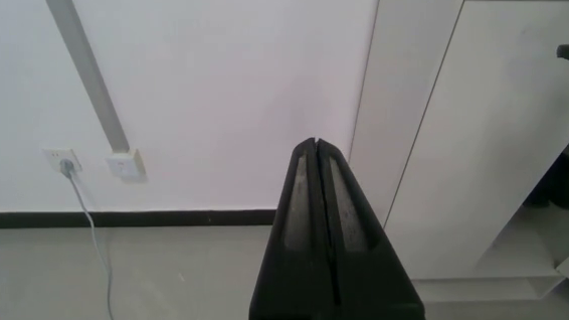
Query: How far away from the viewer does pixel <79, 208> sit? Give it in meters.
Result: 1.056 meters
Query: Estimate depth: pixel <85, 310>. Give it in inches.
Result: 36.7 inches
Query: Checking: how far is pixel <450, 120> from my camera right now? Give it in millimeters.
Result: 493 millimeters
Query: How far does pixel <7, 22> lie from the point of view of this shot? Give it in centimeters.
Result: 68.4 centimeters
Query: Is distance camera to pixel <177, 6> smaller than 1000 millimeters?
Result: yes
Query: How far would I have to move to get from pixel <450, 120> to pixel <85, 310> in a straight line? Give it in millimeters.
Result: 1048 millimeters
